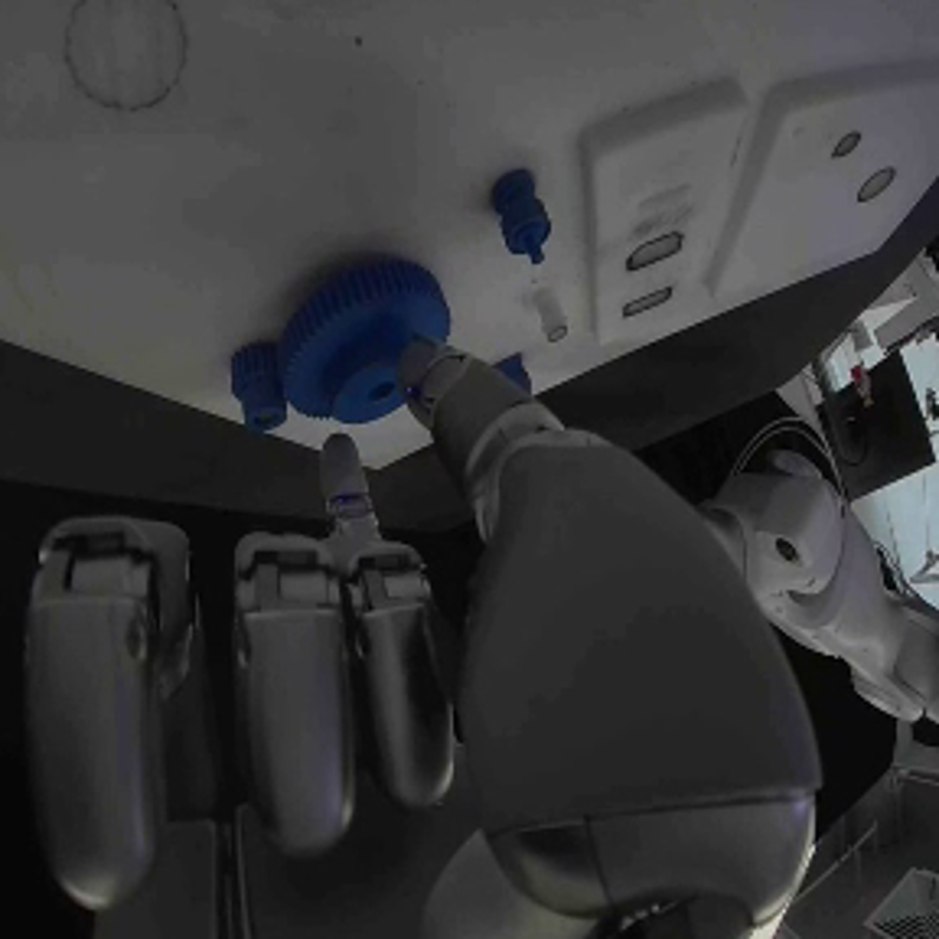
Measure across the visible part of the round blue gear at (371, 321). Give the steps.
Actual span ≈ 5.6 cm
Opposite edges: (310, 417), (409, 264)
Span in pixels = √((409 - 310)² + (417 - 264)²) = 182 px
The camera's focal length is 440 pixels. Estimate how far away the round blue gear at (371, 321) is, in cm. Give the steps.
Distance = focal length · actual span / span in pixels = 440 · 5.6 / 182 = 13.5 cm
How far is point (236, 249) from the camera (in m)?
0.103
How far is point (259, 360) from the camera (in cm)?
13.9
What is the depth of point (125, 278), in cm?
9.3
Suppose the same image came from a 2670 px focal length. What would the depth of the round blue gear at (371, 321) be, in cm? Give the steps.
Distance = focal length · actual span / span in pixels = 2670 · 5.6 / 182 = 82.2 cm
